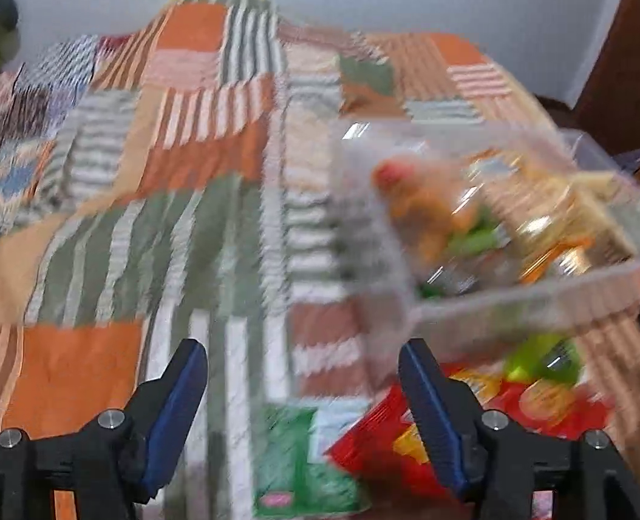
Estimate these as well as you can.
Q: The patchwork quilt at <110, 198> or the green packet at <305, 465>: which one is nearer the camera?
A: The green packet
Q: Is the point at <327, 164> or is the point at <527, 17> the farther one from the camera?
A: The point at <527, 17>
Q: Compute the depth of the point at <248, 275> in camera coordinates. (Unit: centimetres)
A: 25 cm
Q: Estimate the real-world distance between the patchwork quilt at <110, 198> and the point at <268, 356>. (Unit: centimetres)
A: 23 cm
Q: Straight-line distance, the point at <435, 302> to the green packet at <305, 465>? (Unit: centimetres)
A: 11 cm
